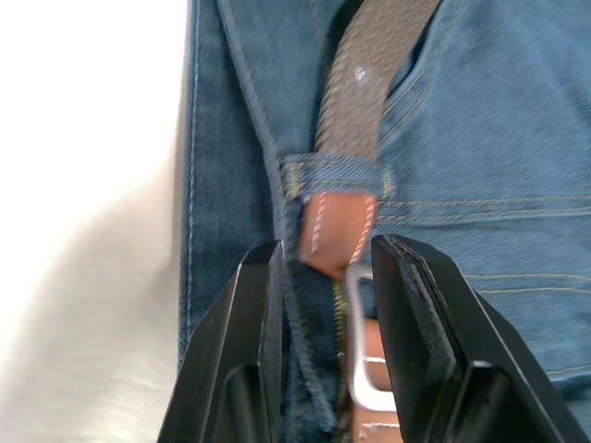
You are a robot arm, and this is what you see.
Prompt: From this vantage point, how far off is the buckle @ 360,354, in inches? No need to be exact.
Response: 4 in

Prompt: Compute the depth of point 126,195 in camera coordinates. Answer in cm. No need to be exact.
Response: 11 cm

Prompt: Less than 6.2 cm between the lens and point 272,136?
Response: nope

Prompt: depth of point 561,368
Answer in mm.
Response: 143 mm

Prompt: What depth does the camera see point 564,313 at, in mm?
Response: 149 mm

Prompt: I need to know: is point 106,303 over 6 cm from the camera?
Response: yep

